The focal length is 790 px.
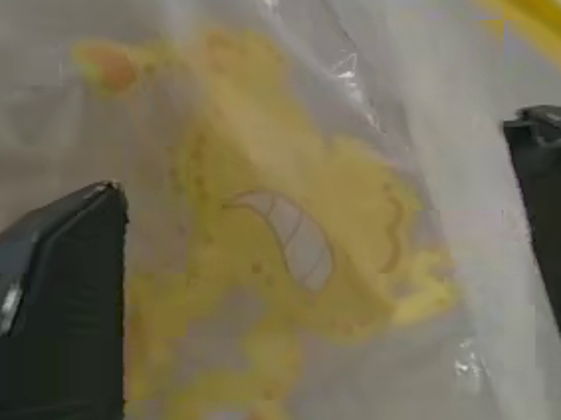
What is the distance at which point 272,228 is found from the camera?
145mm

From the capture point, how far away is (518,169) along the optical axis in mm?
99

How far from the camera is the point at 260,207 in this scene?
14.4 centimetres

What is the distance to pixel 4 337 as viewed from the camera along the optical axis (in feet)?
0.224

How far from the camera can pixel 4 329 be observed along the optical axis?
0.069 meters

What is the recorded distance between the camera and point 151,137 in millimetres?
136

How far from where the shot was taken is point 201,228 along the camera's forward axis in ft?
0.445

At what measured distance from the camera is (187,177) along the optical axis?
5.38 inches

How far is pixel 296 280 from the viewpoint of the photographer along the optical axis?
0.145 meters
